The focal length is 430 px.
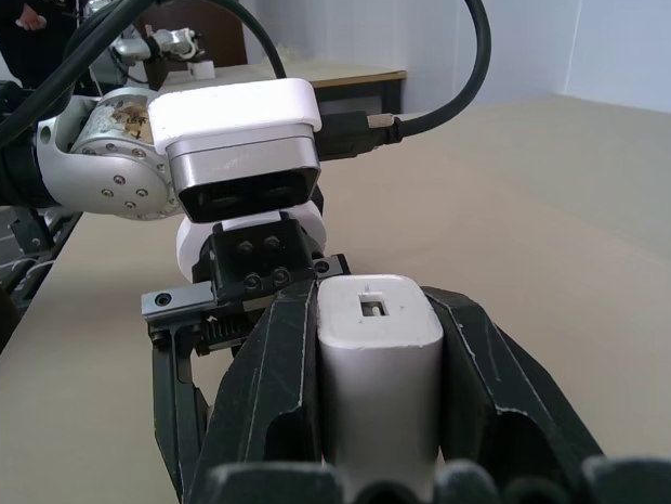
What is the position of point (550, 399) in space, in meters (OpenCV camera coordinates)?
(0.031, 0.021, 0.061)

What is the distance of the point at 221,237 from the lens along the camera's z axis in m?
0.166

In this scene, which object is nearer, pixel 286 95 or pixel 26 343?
pixel 286 95

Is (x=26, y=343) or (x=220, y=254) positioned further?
(x=26, y=343)

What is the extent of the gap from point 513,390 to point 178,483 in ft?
0.307

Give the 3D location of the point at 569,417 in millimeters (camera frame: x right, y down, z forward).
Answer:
(33, 24, 60)

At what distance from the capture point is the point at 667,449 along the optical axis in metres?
0.161

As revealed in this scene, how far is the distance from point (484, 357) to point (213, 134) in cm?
8.7

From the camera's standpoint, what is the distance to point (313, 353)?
67 millimetres

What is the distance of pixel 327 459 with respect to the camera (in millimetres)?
77

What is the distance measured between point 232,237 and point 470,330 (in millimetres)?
115

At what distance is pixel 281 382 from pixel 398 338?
0.84 inches

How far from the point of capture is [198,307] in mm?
149

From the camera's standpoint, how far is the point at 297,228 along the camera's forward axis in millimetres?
170

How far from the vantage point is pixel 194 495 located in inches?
2.04

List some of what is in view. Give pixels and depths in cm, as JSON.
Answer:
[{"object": "white charger", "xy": [379, 369], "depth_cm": 7.0}]

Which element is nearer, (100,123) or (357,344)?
(357,344)

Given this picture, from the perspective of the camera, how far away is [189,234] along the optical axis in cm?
17.2
